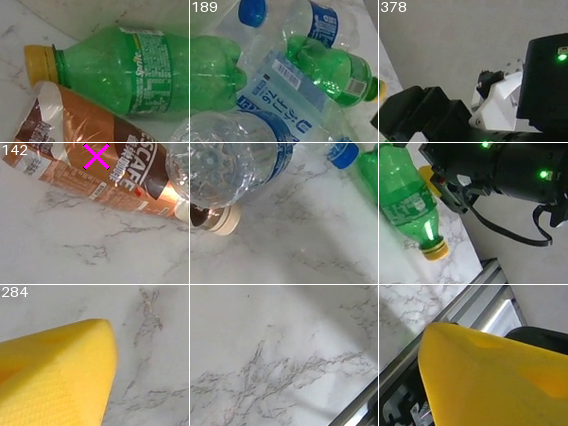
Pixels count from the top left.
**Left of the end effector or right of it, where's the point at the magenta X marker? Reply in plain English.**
Compared with the jaws, the point at the magenta X marker is off to the left.

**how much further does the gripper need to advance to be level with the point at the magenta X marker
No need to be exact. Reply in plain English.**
The forward offset of the point at the magenta X marker from the gripper's fingertips along the gripper's axis is 15 centimetres.

